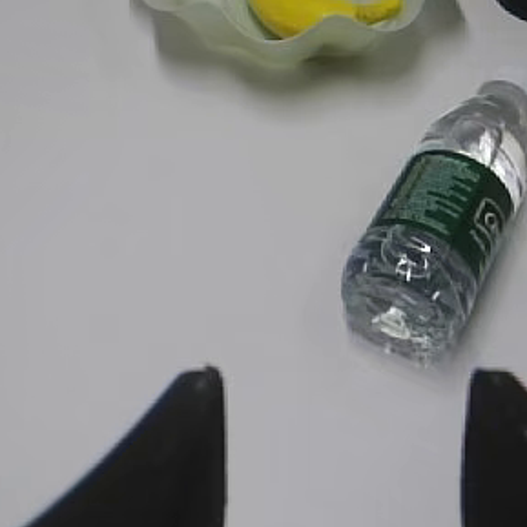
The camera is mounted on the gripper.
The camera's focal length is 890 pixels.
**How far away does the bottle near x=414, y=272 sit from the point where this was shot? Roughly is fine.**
roughly 38 centimeters

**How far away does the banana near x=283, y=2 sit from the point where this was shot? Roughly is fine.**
roughly 54 centimeters

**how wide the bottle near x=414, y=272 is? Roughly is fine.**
roughly 5 centimeters

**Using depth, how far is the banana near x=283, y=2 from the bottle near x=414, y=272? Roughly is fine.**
roughly 23 centimeters

